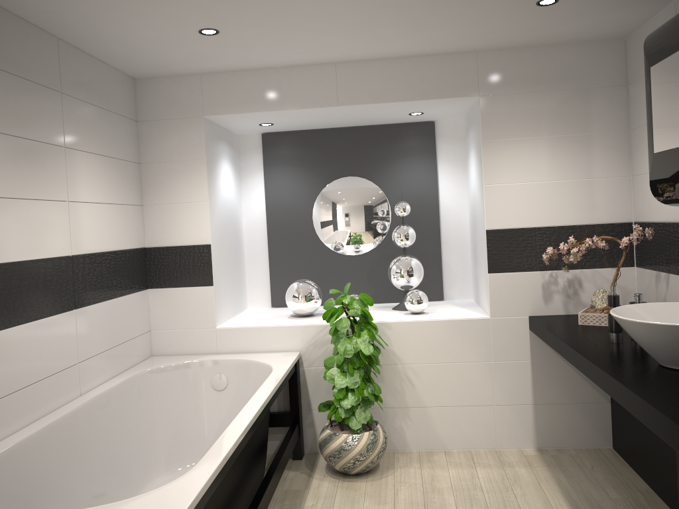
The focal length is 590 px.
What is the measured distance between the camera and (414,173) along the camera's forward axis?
14.9 feet

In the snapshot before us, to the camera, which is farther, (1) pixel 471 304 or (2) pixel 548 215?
(1) pixel 471 304

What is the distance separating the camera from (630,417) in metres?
3.36

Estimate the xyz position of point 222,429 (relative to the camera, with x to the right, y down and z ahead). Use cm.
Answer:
(-74, 123, 370)

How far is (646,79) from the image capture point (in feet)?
9.10

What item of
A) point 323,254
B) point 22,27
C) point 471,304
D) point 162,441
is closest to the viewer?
point 22,27

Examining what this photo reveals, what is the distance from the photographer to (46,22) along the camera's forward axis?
2.80 meters

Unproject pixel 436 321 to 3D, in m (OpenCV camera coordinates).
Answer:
(0.62, 0.55, 3.76)

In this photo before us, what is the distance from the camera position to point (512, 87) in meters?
3.67

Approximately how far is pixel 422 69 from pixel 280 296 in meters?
2.07

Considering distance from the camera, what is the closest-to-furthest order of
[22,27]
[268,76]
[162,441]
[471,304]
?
1. [22,27]
2. [162,441]
3. [268,76]
4. [471,304]

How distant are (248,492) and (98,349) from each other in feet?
3.75

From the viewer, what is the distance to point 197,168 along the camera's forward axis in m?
3.88

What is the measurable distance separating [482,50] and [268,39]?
1.36 meters

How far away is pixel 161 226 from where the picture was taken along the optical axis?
3.91 meters

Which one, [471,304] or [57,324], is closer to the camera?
[57,324]

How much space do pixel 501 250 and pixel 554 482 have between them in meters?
1.36

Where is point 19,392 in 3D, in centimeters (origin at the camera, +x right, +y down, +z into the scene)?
(-140, 69, 257)

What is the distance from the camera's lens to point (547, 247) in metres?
3.68

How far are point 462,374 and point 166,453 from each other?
1897mm

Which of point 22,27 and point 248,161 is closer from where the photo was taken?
point 22,27

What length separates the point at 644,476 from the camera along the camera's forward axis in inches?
126

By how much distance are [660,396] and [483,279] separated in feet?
6.41
